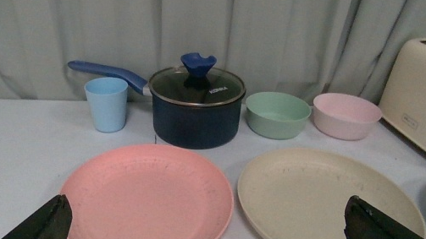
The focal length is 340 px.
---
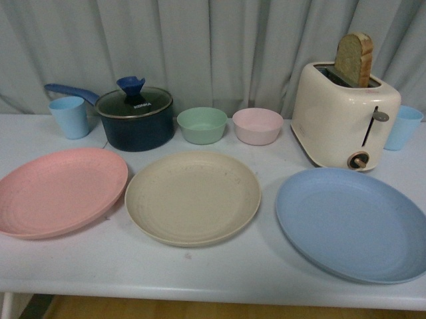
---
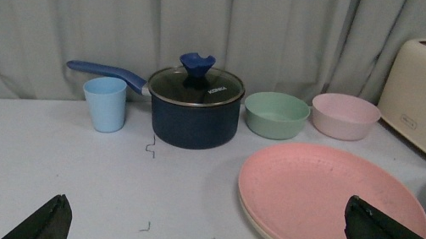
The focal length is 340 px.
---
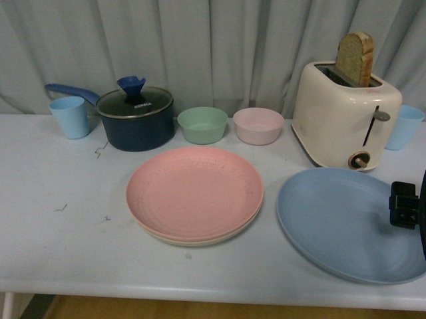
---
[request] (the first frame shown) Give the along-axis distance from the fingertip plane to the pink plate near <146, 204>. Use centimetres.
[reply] 26.8 cm.
